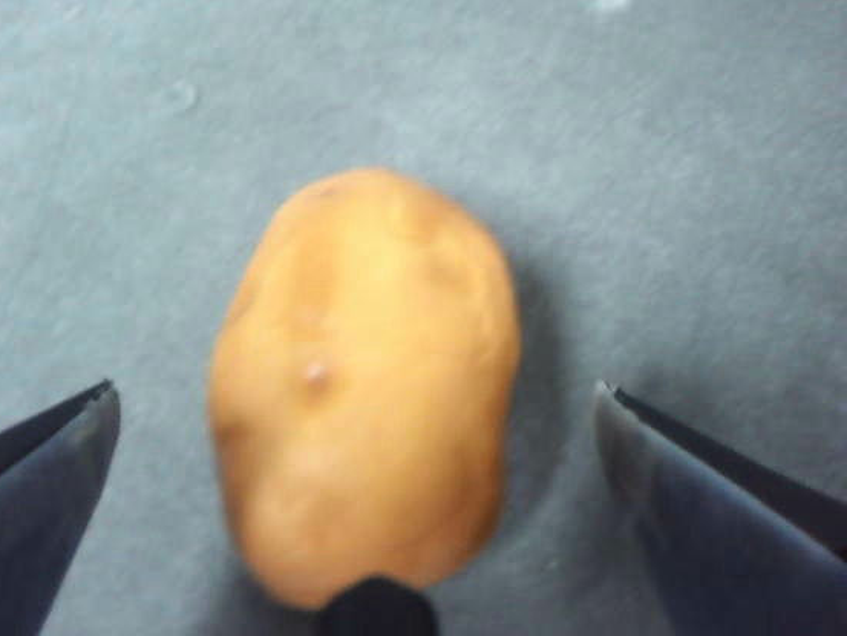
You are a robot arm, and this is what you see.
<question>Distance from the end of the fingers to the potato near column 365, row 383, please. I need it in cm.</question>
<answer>1.3 centimeters</answer>
